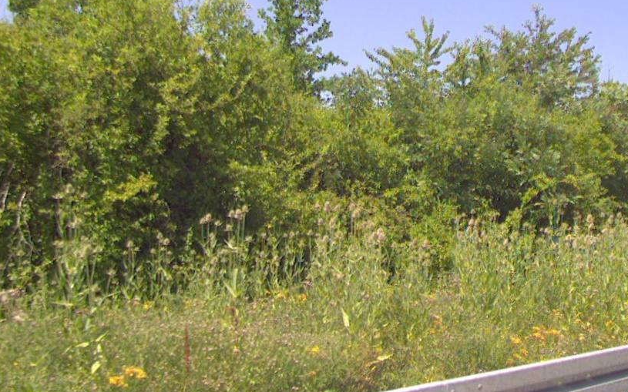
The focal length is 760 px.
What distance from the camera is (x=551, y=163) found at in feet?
58.1

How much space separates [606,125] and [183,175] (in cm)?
1378

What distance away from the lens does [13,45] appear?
11.2 m

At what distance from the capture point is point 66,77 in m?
12.7

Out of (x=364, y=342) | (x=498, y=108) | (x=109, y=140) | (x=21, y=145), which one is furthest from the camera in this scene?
(x=498, y=108)

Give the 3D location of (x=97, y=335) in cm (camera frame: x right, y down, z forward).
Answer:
(-161, 100, 568)

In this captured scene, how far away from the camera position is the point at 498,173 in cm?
1849

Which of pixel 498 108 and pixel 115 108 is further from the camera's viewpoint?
pixel 498 108

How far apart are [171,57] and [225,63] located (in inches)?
36.9

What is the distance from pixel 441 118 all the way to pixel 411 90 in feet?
6.37

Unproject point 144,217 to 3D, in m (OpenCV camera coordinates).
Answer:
(-2.62, 0.33, 11.90)

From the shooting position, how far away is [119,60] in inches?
454

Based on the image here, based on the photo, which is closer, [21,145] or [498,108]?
[21,145]

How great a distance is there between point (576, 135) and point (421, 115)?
549 cm

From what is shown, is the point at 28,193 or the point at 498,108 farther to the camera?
the point at 498,108

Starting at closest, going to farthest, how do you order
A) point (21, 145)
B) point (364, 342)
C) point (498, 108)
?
point (364, 342)
point (21, 145)
point (498, 108)

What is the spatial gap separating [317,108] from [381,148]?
1.85m

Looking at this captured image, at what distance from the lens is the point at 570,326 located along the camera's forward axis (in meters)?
9.17

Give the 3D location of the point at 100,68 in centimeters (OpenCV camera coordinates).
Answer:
(-315, -181, 1141)

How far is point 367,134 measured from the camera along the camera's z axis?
17.4 m

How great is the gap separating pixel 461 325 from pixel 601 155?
50.7 feet

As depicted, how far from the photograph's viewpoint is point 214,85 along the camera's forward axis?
47.0ft

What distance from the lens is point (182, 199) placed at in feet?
42.4
